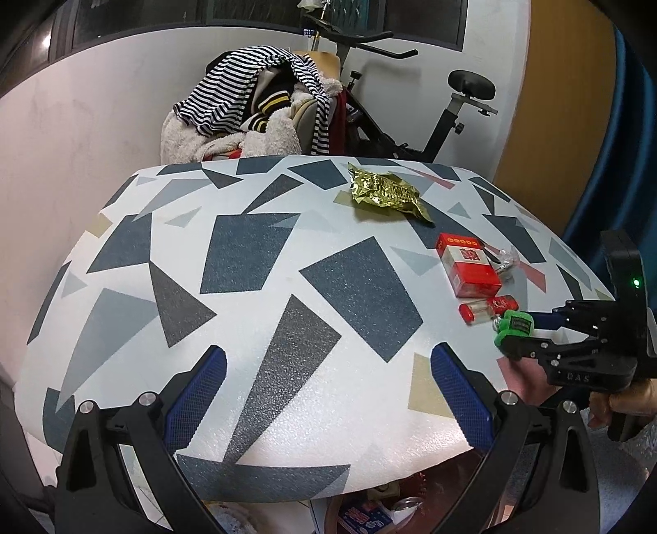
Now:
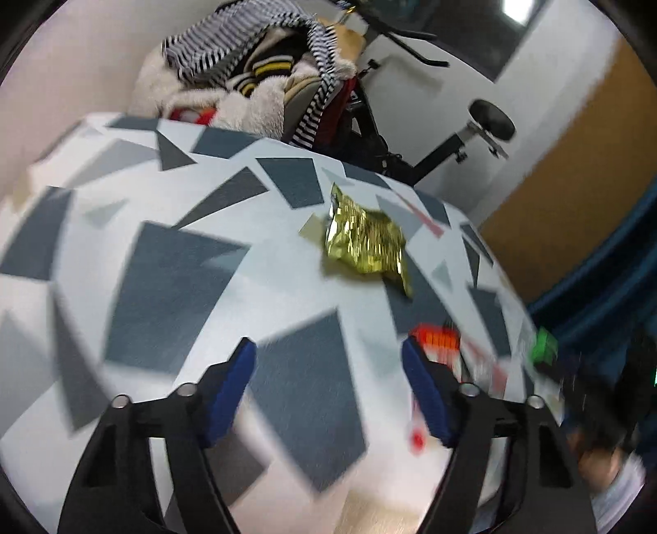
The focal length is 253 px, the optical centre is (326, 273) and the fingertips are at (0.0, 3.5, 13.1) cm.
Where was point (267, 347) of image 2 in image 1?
[326, 265]
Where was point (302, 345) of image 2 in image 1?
[351, 261]
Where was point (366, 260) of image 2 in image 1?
[386, 202]
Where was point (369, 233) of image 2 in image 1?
[383, 185]
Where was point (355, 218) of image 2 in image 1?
[370, 178]
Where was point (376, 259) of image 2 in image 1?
[394, 201]
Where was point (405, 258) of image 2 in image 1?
[422, 202]
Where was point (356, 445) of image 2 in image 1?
[413, 320]
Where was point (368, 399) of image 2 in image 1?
[414, 289]
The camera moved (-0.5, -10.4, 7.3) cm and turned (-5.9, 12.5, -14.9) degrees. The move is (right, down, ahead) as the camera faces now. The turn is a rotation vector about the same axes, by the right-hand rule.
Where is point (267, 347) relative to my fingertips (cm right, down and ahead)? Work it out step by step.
Match in image 1: (326, 265)
Lens distortion: small
Corrected for the turn = (326, 265) rotated by (5.9, -12.5, 14.9) degrees = (276, 231)
Parallax in y = 231 − 347 = -116 px
Pixels from centre = 231 − 273 = -42 px
Depth = (focal length × move down − pixels from centre × move ahead) ÷ parallax = (253 × (-10.4) − (-42) × 7.3) ÷ (-116) = (-2631.2 − (-306.6)) ÷ (-116) = -2324.6 ÷ (-116) = 20.0 cm
Right of the camera ≈ -4.9 cm
Down from the camera ≈ 6.2 cm
Offset = (right, down, depth) − fingertips = (-4.9, 6.2, 20.0) − (0.0, 3.5, 13.1) = (-4.9, 2.7, 6.9) cm
If I closed now, would that point be between the fingertips? no
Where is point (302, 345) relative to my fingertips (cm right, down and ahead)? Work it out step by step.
Match in image 1: (351, 261)
Lens distortion: small
Corrected for the turn = (351, 261) rotated by (5.9, -12.5, 14.9) degrees = (302, 235)
Parallax in y = 235 − 345 = -110 px
Pixels from centre = 235 − 273 = -38 px
Depth = (focal length × move down − pixels from centre × move ahead) ÷ parallax = (253 × (-10.4) − (-38) × 7.3) ÷ (-110) = (-2631.2 − (-277.4)) ÷ (-110) = -2353.8 ÷ (-110) = 21.4 cm
Right of the camera ≈ -2.2 cm
Down from the camera ≈ 6.3 cm
Offset = (right, down, depth) − fingertips = (-2.2, 6.3, 21.4) − (0.0, 3.5, 13.1) = (-2.2, 2.8, 8.3) cm
If I closed now, would that point be between the fingertips? no
